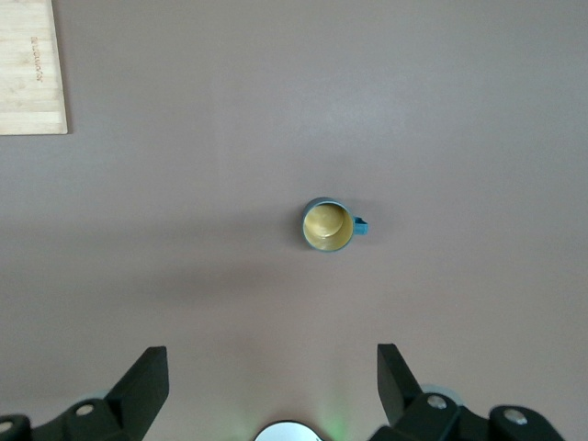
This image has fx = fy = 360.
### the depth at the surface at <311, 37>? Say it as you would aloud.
fifty-nine centimetres

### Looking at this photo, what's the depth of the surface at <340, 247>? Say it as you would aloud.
sixty centimetres

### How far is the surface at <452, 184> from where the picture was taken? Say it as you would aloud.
sixty-three centimetres

